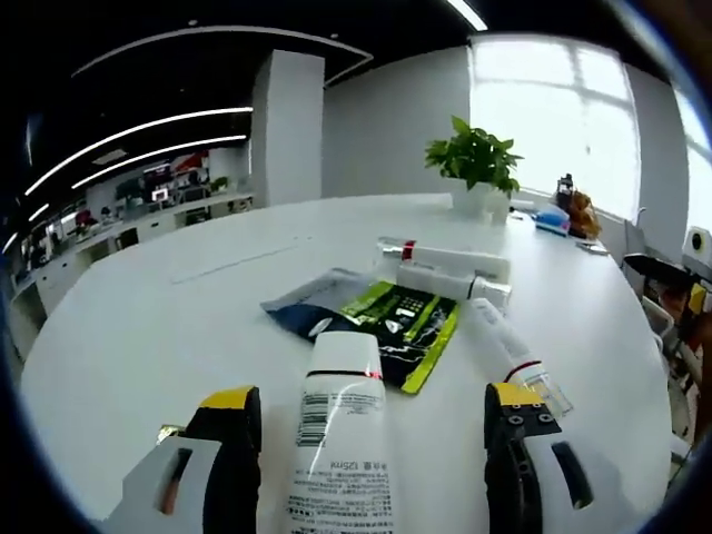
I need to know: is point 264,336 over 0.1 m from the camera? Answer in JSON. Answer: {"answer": true}
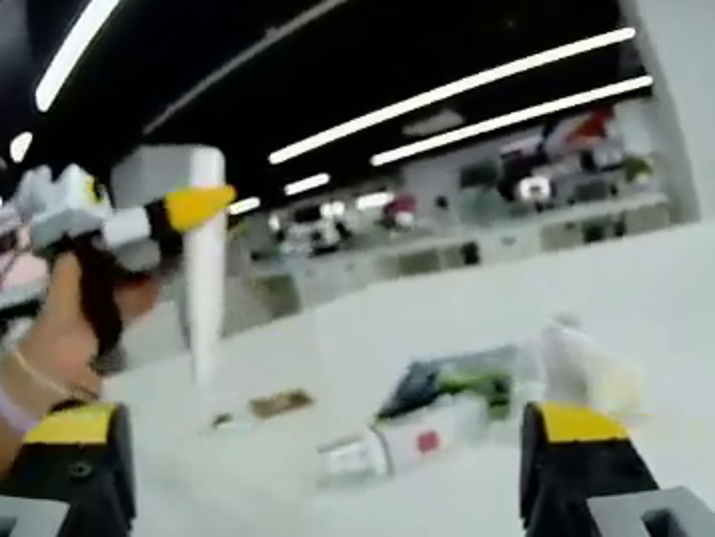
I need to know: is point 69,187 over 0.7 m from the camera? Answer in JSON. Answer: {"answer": false}
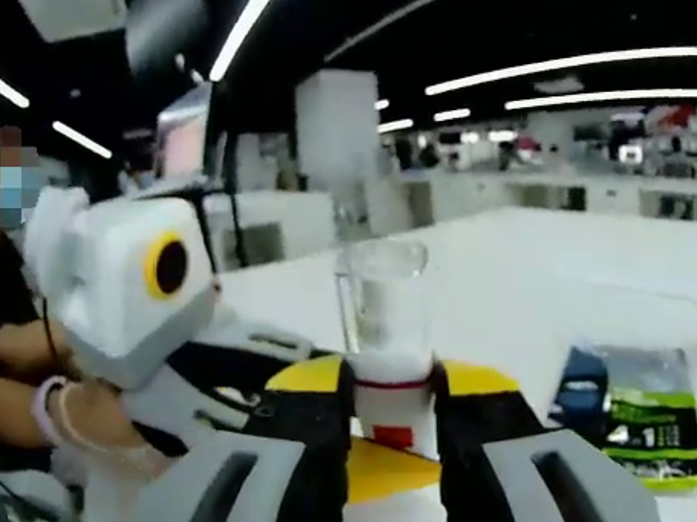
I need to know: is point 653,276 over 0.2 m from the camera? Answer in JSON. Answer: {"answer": true}
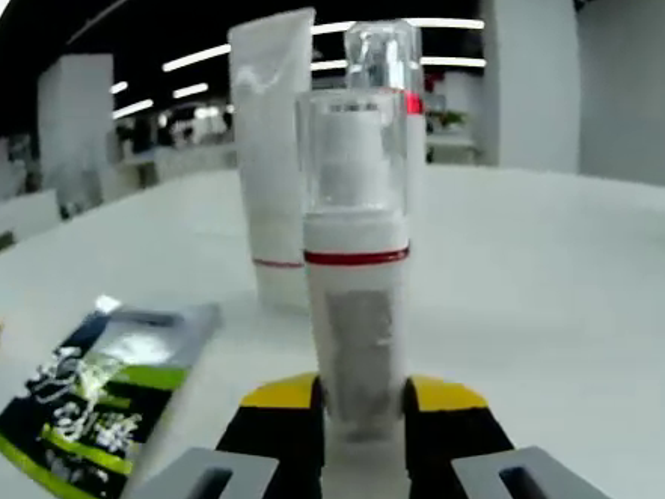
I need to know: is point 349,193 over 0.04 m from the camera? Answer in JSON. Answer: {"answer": true}
